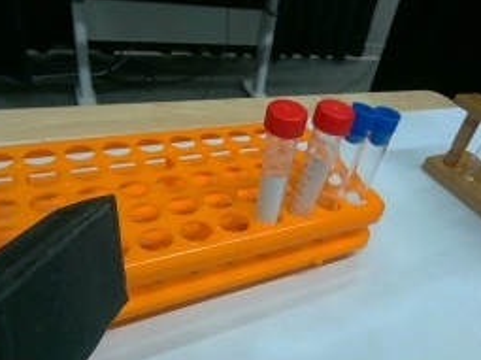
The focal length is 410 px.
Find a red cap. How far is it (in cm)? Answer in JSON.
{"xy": [285, 114], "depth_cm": 19.8}
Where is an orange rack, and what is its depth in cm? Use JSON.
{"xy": [180, 176], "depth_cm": 26.0}
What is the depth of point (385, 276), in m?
0.29
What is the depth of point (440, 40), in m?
1.35
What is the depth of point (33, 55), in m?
1.84
